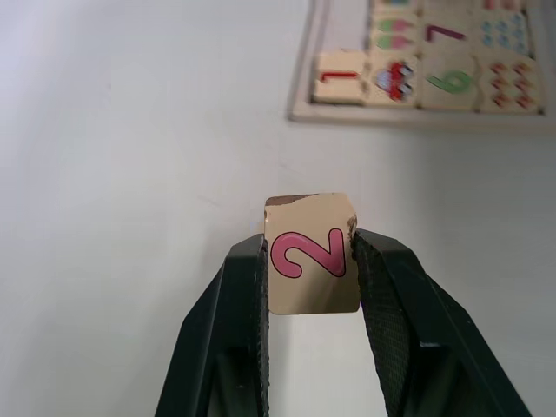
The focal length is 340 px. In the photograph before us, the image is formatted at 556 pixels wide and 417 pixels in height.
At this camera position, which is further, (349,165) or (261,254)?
(349,165)

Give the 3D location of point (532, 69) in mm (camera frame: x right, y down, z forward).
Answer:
(132, -71, 176)

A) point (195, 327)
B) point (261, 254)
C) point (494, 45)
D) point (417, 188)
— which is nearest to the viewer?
point (195, 327)

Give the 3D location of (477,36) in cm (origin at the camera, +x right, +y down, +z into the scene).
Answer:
(11.1, -9.6, 18.9)

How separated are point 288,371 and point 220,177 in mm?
95

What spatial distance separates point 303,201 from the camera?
0.336 feet

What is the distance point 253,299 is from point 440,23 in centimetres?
20.4

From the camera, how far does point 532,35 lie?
0.187m

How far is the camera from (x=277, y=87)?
0.637 feet

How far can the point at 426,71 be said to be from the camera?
182mm

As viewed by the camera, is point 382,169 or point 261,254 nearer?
point 261,254

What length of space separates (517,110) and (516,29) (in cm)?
5.8

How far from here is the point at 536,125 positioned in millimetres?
162

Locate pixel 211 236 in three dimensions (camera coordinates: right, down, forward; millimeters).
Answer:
(-31, 13, 159)

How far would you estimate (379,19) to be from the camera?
0.670 feet

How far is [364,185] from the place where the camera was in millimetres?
160

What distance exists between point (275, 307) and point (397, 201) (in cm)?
8.6

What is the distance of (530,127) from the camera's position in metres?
0.162

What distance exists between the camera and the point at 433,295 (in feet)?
0.221

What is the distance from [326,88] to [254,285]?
14.4cm

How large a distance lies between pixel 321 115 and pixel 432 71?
0.064m

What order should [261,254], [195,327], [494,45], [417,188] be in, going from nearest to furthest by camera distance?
[195,327], [261,254], [417,188], [494,45]

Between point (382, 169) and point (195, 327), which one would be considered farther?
point (382, 169)
